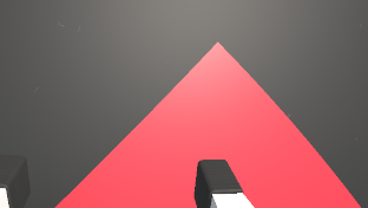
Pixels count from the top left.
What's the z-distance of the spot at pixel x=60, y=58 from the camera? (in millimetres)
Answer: Around 191 mm.
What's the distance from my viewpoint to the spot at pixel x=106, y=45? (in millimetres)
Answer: Around 196 mm.
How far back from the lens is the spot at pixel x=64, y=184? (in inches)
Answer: Around 7 in.
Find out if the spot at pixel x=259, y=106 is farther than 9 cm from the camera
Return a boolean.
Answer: True
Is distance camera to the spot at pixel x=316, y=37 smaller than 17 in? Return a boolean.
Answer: True
